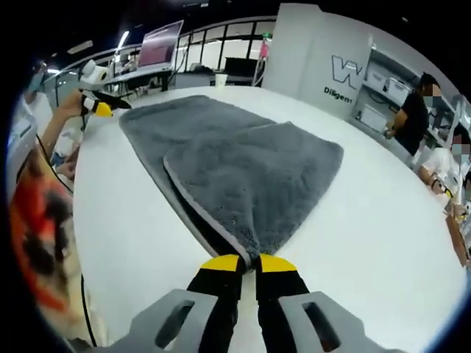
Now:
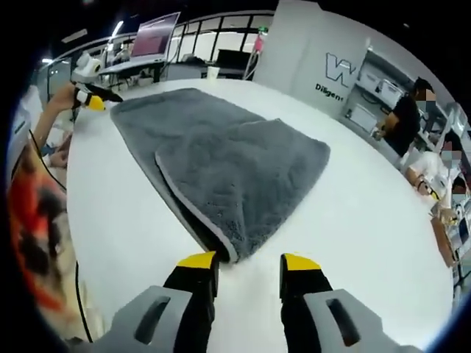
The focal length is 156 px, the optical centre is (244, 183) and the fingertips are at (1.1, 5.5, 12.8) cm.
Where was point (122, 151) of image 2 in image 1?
[130, 156]
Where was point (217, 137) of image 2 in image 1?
[226, 142]
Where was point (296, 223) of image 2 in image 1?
[311, 227]
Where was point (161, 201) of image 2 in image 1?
[168, 205]
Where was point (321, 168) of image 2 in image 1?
[334, 170]
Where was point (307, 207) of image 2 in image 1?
[321, 210]
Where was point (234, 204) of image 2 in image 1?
[245, 208]
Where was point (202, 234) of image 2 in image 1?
[213, 242]
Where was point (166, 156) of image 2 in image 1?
[174, 160]
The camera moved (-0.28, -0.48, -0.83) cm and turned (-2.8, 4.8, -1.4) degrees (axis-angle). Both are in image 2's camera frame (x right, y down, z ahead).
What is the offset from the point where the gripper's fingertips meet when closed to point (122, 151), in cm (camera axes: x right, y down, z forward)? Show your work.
Match in image 1: (130, 156)
Lens distortion: too large to triangulate
Depth: about 18.7 cm
Right of the camera: about -19.2 cm
Down from the camera: about -5.2 cm
From the fingertips = (right, down, depth) - fingertips = (-19.2, -5.2, 18.7) - (1.1, 5.5, 12.8) = (-20.3, -10.7, 5.9) cm
Would closing now pinch that exact spot? no
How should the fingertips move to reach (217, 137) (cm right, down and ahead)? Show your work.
Match in image 1: (226, 142)
Lens distortion: small
Corrected for the turn = (226, 142) rotated by (2.8, -4.8, 1.4) degrees = (213, 133)
Shift in x = 213 - 217 = -4 px, too small to triangulate
Depth: about 26.2 cm
Right of the camera: about -4.7 cm
Down from the camera: about -8.0 cm
From the fingertips = (right, down, depth) - fingertips = (-4.7, -8.0, 26.2) - (1.1, 5.5, 12.8) = (-5.8, -13.5, 13.4) cm
Would closing now pinch that exact spot? no
